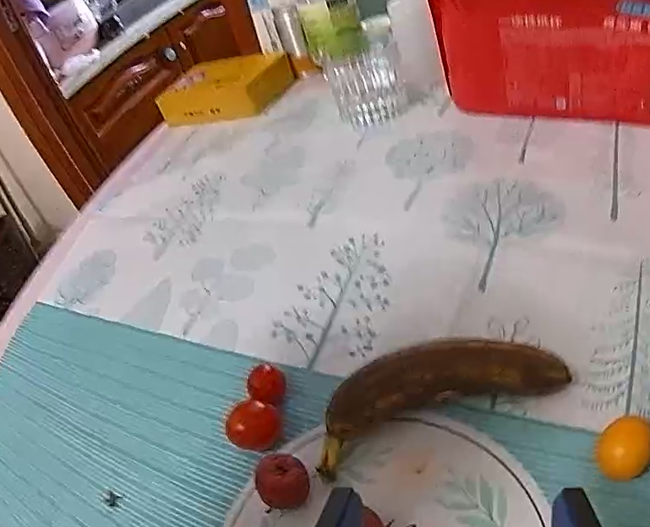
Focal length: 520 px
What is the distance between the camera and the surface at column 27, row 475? Close to 14.8 inches.
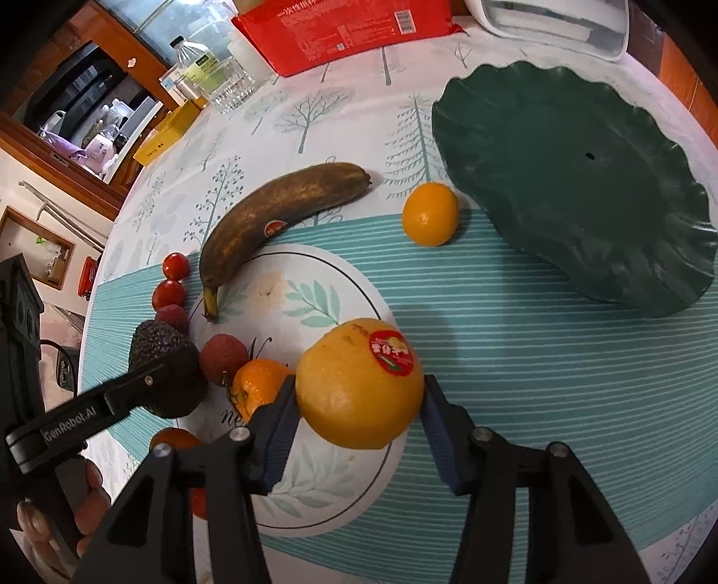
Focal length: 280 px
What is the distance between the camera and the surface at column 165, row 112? Close to 18.7 inches.
